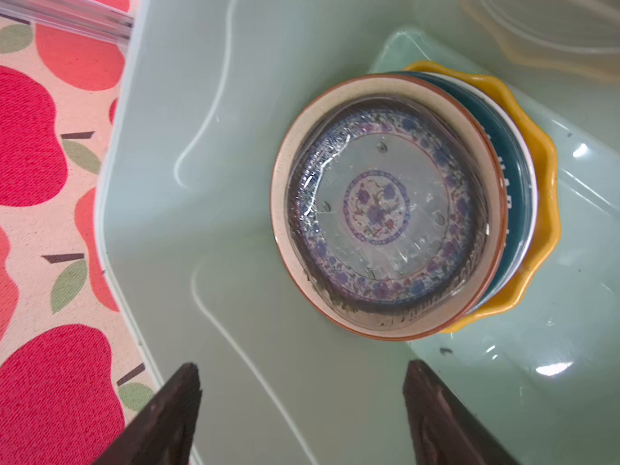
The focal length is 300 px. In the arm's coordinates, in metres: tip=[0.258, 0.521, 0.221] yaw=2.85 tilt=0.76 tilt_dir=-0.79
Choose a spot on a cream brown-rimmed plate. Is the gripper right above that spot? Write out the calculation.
Cream brown-rimmed plate: pixel (388, 194)
Spot straight below the gripper: (436, 259)
Error right in the picture ≈ -0.037 m
Error up in the picture ≈ 0.040 m
Picture right, in the arm's axes = (cos(yaw), sin(yaw)) = (cos(2.85), sin(2.85)) = (-0.958, 0.287)
Picture up, in the arm's axes = (-sin(yaw), cos(yaw)) = (-0.287, -0.958)
Move = error right × picture right + error up × picture up = -0.037 × (-0.958, 0.287) + 0.040 × (-0.287, -0.958) = (0.024, -0.049) m
Goal = tip + move = (0.258, 0.521) + (0.024, -0.049) = (0.282, 0.472) m
Distance to move = √(0.024² + (-0.049)²) = 0.055 m
Lined up (within 0.02 m)? 0.055 ≥ 0.02, so no
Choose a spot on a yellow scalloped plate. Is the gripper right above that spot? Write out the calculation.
Yellow scalloped plate: pixel (547, 232)
Spot straight below the gripper: (436, 259)
Error right in the picture ≈ 0.058 m
Error up in the picture ≈ 0.022 m
Picture right, in the arm's axes = (cos(yaw), sin(yaw)) = (cos(2.85), sin(2.85)) = (-0.958, 0.287)
Picture up, in the arm's axes = (-sin(yaw), cos(yaw)) = (-0.287, -0.958)
Move = error right × picture right + error up × picture up = 0.058 × (-0.958, 0.287) + 0.022 × (-0.287, -0.958) = (-0.062, -0.004) m
Goal = tip + move = (0.258, 0.521) + (-0.062, -0.004) = (0.196, 0.517) m
Distance to move = √((-0.062)² + (-0.004)²) = 0.062 m
Lined up (within 0.02 m)? 0.062 ≥ 0.02, so no
